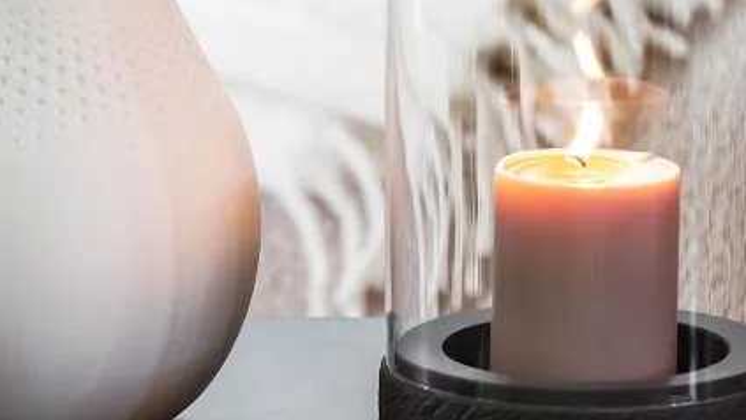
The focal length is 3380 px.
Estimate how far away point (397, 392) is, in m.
1.268
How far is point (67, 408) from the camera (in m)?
1.315
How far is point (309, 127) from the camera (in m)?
1.923
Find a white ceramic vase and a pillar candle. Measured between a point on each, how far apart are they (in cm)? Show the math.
White ceramic vase: pixel (62, 182), depth: about 129.3 cm
Pillar candle: pixel (586, 267), depth: about 124.2 cm
Offset across the image: about 19.7 cm
Depth offset = 129.3 - 124.2 = 5.1 cm
Straight-line distance = sqrt(offset across the image^2 + depth offset^2) = sqrt(19.7^2 + 5.1^2) = 20.3 cm
